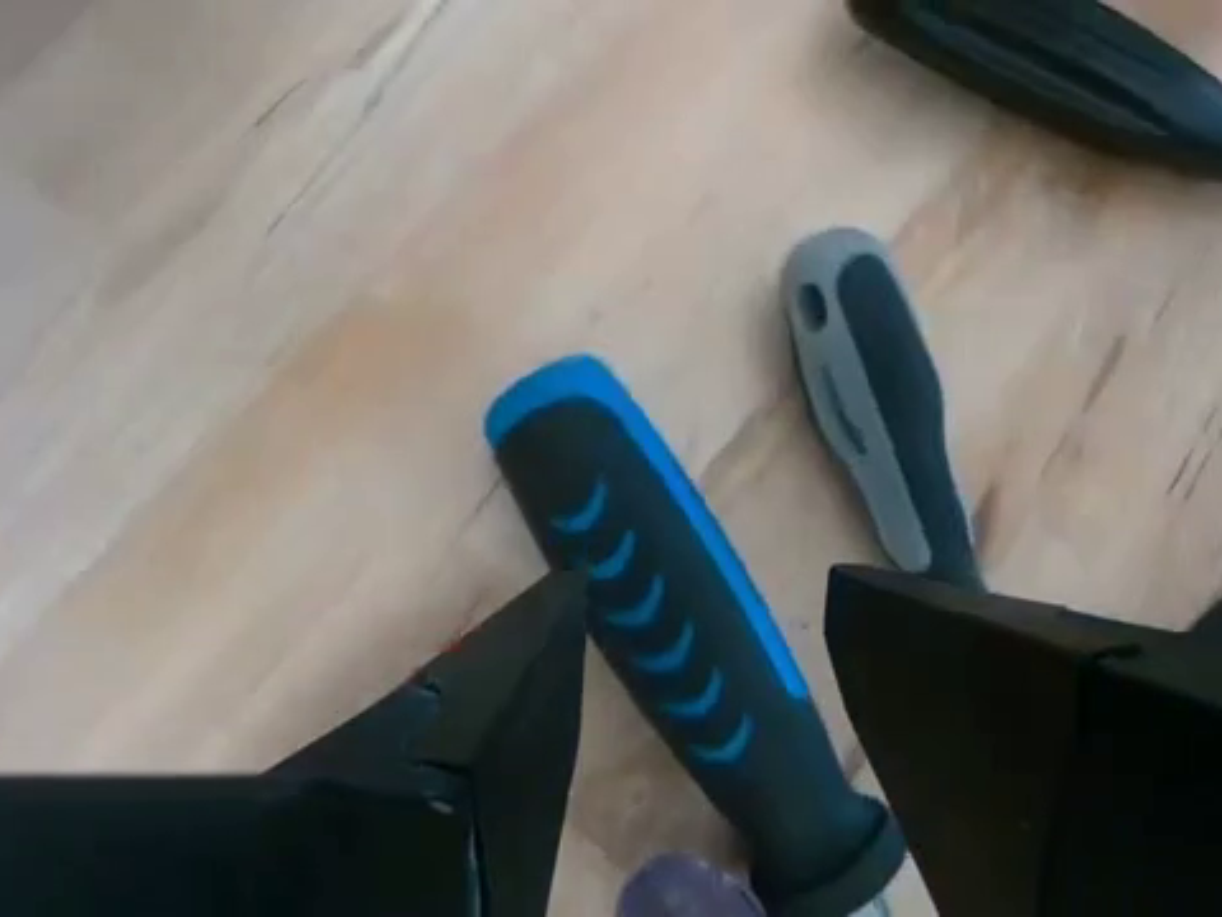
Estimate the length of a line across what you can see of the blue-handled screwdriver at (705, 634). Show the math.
Actual span ≈ 3.1 cm
Edges: (624, 683), (761, 601)
Span in pixels = sqrt((761 - 624)^2 + (683 - 601)^2) = 160 px
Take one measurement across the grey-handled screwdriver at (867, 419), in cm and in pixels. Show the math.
Actual span ≈ 2.7 cm
Edges: (822, 436), (939, 395)
Span in pixels = sqrt((939 - 822)^2 + (436 - 395)^2) = 124 px
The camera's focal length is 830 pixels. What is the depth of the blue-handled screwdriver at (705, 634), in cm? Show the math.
Depth = focal length * actual span / span in pixels = 830 * 3.1 / 160 = 16.1 cm
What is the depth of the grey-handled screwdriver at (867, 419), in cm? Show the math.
Depth = focal length * actual span / span in pixels = 830 * 2.7 / 124 = 18.1 cm
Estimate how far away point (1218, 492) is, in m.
0.211
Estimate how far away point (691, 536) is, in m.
0.156
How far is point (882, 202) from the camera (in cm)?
21.0
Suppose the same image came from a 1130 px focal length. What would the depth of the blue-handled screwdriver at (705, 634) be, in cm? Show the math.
Depth = focal length * actual span / span in pixels = 1130 * 3.1 / 160 = 21.9 cm
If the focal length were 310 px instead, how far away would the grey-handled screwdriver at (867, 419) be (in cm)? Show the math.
Depth = focal length * actual span / span in pixels = 310 * 2.7 / 124 = 6.8 cm
